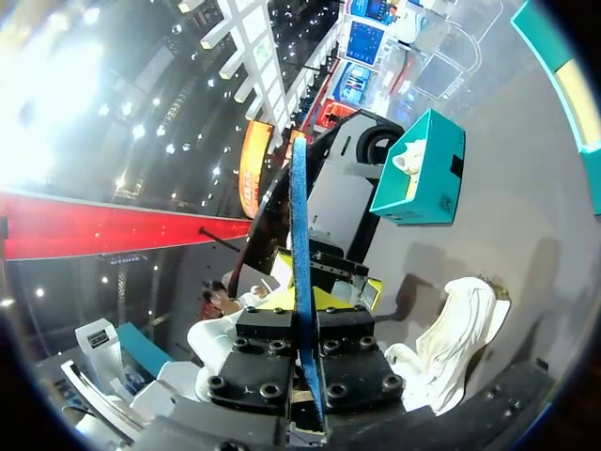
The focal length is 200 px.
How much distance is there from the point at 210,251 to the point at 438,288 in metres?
7.281

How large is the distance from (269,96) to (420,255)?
7.851 metres

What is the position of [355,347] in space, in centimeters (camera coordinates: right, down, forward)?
(2.1, 5.5, 6.8)

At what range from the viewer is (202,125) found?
16.957ft

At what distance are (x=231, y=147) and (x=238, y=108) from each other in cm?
144.0

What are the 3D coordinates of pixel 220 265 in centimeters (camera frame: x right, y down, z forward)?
(-299.6, 175.4, 649.1)

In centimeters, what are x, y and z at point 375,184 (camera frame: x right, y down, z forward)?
(102.5, -45.7, 274.9)

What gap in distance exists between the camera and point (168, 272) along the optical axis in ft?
18.570

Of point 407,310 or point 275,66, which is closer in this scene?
point 407,310

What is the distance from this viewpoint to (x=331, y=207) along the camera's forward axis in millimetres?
2743

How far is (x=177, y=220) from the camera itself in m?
5.366

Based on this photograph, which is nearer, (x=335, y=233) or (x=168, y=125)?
(x=335, y=233)

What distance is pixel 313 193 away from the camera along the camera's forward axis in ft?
9.008

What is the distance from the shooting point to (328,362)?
6.1 centimetres

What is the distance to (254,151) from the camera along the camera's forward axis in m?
6.657

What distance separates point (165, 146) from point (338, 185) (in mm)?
4952

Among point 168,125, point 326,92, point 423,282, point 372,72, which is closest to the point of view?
point 423,282

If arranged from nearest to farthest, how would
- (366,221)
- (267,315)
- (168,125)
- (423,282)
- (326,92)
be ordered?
(267,315), (423,282), (366,221), (168,125), (326,92)

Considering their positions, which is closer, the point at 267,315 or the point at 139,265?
the point at 267,315

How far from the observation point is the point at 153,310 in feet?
16.712

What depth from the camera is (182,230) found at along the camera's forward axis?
5.624m

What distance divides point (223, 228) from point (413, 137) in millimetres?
7187

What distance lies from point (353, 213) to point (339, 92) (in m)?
5.818
